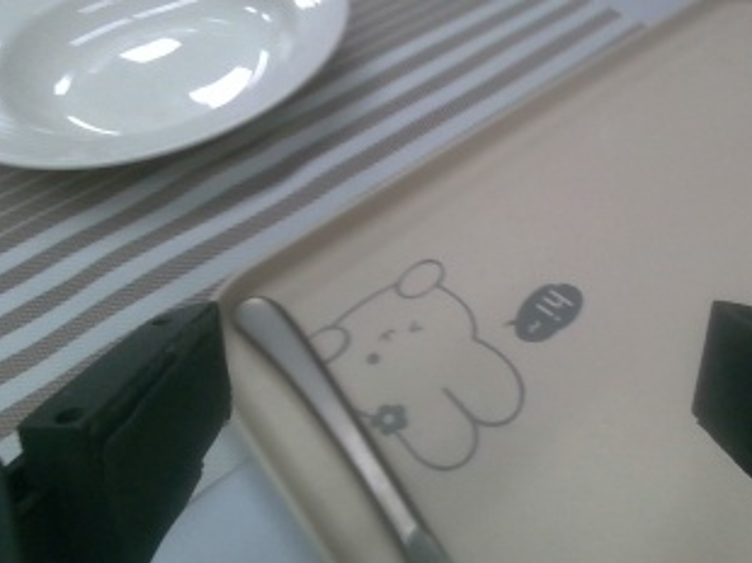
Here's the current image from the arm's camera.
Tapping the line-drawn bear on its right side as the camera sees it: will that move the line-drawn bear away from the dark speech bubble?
yes
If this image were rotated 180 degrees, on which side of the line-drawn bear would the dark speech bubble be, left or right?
left
